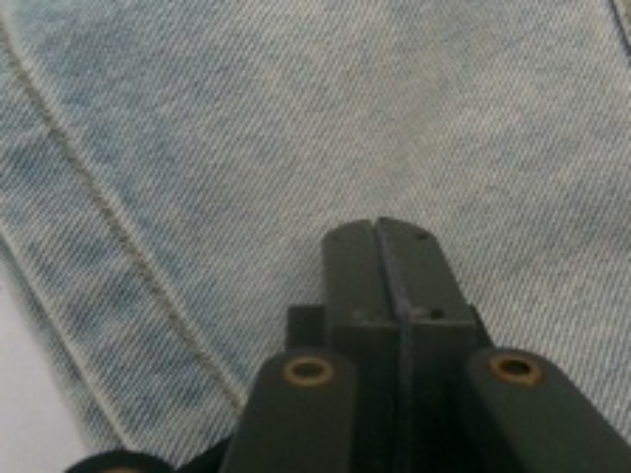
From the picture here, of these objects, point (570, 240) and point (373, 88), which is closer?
point (570, 240)

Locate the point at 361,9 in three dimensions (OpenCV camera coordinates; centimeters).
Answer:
(1.0, -4.6, 12.5)

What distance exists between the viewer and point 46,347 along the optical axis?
11.4 cm

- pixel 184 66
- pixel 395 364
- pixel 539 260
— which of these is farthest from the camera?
pixel 184 66

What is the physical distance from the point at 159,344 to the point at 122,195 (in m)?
0.028

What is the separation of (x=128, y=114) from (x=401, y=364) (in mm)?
71

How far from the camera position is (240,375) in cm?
9.4

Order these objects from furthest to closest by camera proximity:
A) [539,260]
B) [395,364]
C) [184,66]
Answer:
[184,66] > [539,260] > [395,364]

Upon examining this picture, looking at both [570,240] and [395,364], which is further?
[570,240]

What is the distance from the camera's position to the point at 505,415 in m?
0.062

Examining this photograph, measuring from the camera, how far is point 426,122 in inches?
4.71

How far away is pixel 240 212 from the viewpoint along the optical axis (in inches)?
4.28

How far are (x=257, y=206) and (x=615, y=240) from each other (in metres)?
0.059

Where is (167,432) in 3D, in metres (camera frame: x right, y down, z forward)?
(-0.022, 0.029, 0.090)

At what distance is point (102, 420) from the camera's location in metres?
0.094

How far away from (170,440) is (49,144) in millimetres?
56

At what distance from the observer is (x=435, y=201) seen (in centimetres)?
10.8

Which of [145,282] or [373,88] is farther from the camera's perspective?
[373,88]

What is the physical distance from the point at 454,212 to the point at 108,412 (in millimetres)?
64

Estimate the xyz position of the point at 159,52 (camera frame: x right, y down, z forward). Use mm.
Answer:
(-31, -36, 120)

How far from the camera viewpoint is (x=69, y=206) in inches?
4.09

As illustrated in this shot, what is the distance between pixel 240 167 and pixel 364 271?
0.120 ft

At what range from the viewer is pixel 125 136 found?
0.368 feet
